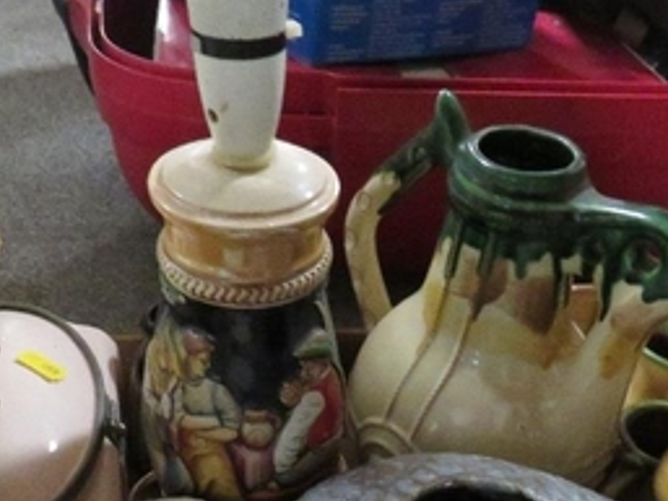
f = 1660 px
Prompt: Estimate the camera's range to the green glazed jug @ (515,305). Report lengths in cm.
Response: It's roughly 73.1 cm from the lens.

